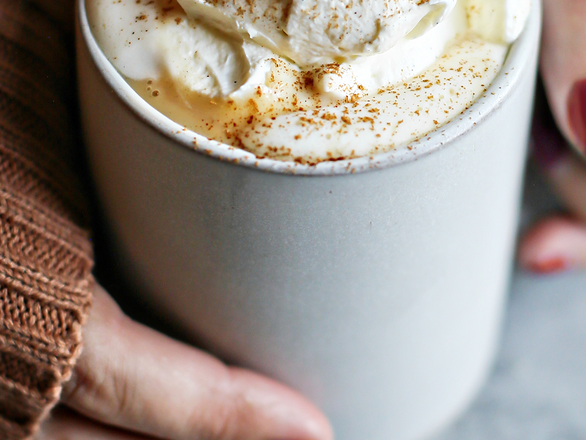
What is the distance between the camera and the white ceramic mug near (324,247)? Answer: 30.1 cm
Let me know the depth of the point at (357,165). Answer: 28.7 cm
In this picture, how far from the camera is the point at (252,116)? Answer: 29.4 cm
I'd like the distance from the camera to the point at (260,2). Answer: 29.8 cm
For this image, determine the depth of the point at (46,227). Answer: 32.4 cm
